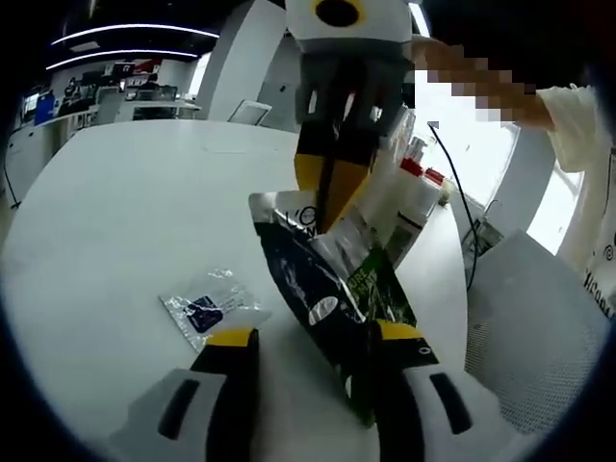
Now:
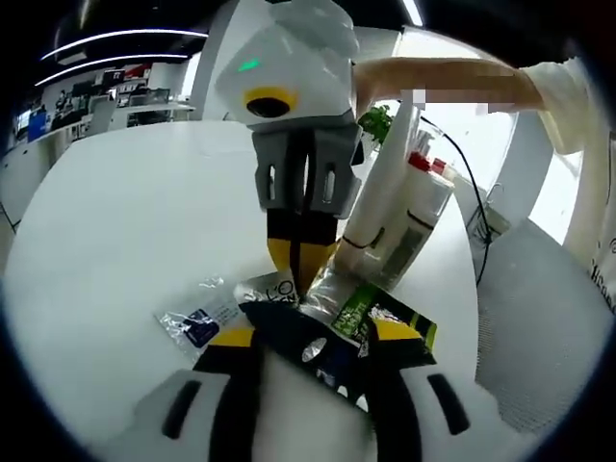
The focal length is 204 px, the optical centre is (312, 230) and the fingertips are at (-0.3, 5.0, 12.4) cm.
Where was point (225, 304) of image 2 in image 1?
[231, 295]
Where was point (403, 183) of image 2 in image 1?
[395, 185]
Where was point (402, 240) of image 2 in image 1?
[392, 239]
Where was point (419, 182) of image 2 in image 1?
[410, 185]
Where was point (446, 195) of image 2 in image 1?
[436, 198]
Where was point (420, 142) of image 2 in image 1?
[413, 149]
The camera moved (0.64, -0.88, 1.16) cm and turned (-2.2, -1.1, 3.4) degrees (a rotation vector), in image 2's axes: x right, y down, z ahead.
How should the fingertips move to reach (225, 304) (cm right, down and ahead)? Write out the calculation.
Match in image 1: (231, 295)
Lens distortion: too large to triangulate
Depth by eye ≈ 13.2 cm
Right of the camera ≈ -6.3 cm
Down from the camera ≈ 5.4 cm
From the fingertips = (right, down, depth) − fingertips = (-6.3, 5.4, 13.2) − (-0.3, 5.0, 12.4) = (-6.0, 0.4, 0.8) cm
If I closed now, would that point be between the fingertips? no
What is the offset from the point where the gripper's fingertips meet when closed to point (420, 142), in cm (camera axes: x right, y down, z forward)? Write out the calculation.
Match in image 1: (413, 149)
Lens distortion: too large to triangulate
Depth by eye ≈ 17.0 cm
Right of the camera ≈ 10.8 cm
Down from the camera ≈ -8.7 cm
From the fingertips = (right, down, depth) − fingertips = (10.8, -8.7, 17.0) − (-0.3, 5.0, 12.4) = (11.1, -13.7, 4.6) cm
If I closed now, would that point be between the fingertips? no
